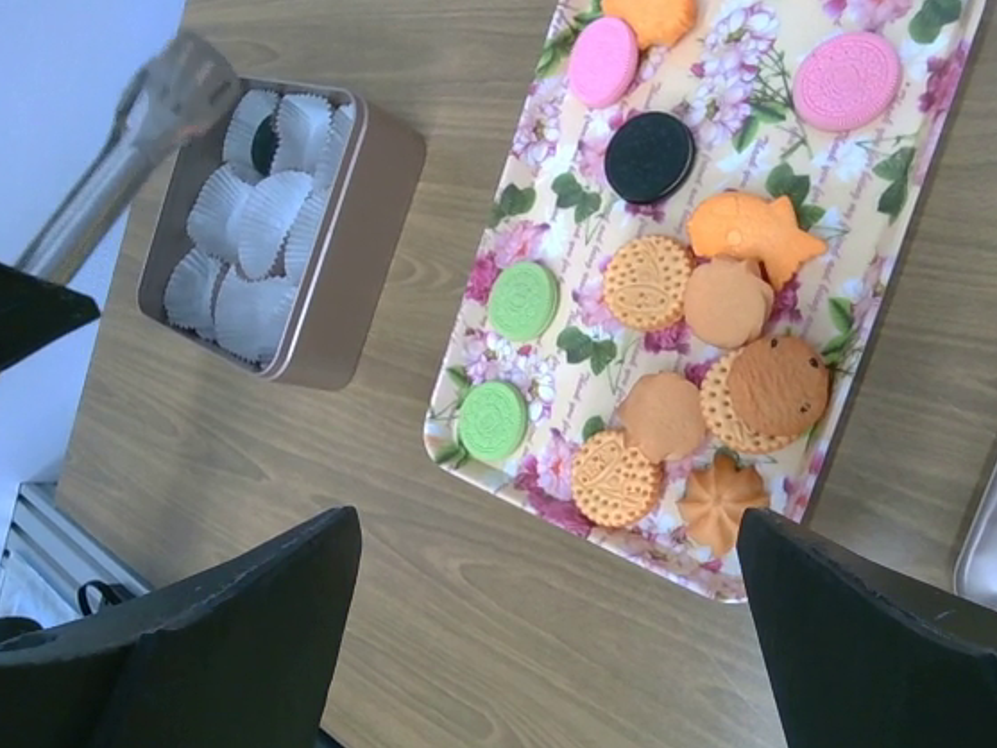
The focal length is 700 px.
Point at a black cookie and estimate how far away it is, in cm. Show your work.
Position in the image: (652, 147)
Endpoints: (616, 191), (684, 123)
Size in the image = √((684 - 616)² + (191 - 123)²) = 96 px
Actual size ≈ 4.6 cm
Distance from the camera = focal length · actual size / size in the image = 700 · 4.6 / 96 = 33.5 cm
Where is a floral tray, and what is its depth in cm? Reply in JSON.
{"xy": [724, 79], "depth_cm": 34.3}
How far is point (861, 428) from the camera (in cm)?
30.0
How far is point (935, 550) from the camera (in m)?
0.28
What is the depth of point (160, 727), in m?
0.08
